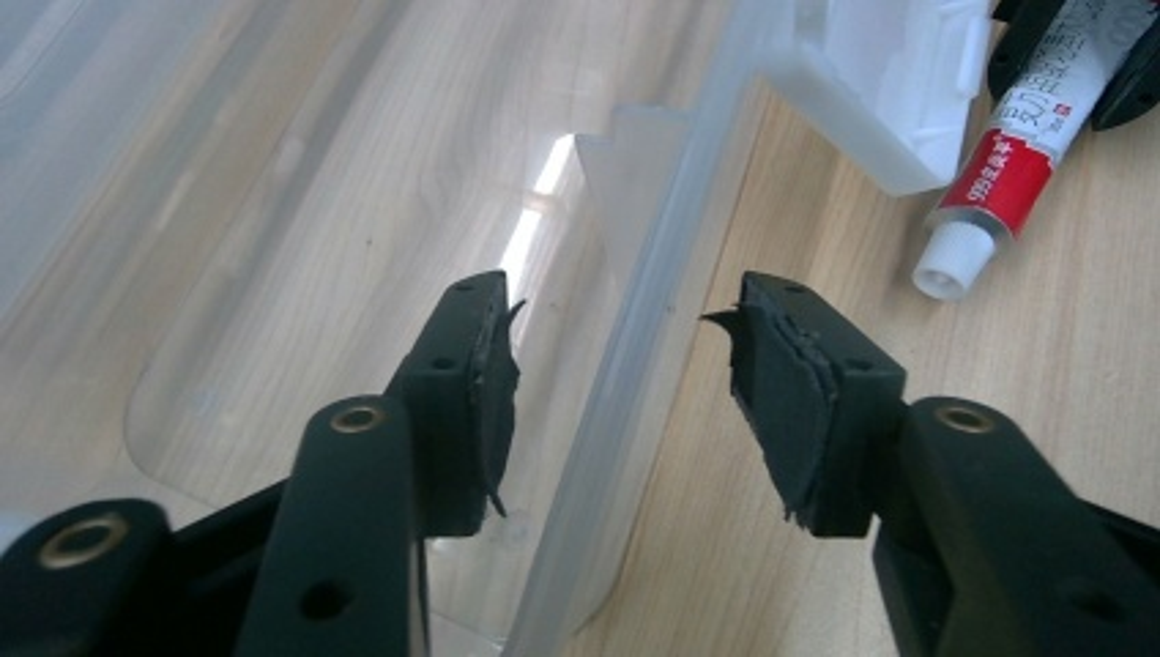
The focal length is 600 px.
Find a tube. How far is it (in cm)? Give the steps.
Location: (978, 220)
Endpoints: (991, 116), (1060, 160)
Size in the image = √((1060 − 991)² + (160 − 116)²) = 82 px
Actual size ≈ 2.1 cm
Depth = focal length × actual size ÷ size in the image = 600 × 2.1 ÷ 82 = 15.4 cm
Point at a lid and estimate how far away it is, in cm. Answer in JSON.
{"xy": [871, 64], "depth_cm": 11.4}
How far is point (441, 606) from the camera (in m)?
0.161
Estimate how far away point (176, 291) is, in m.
0.213
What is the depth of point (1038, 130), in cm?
15.9
